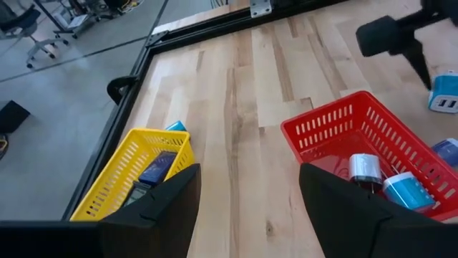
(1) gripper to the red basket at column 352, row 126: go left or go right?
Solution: right
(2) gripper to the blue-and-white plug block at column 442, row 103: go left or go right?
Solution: right
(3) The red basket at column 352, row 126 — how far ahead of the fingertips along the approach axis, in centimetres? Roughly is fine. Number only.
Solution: 18
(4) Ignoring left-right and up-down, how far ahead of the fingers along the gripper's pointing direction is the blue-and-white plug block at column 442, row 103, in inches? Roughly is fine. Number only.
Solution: 7
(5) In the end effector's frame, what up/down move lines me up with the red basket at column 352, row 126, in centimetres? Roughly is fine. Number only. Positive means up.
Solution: -4
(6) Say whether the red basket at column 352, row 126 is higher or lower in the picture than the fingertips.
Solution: higher
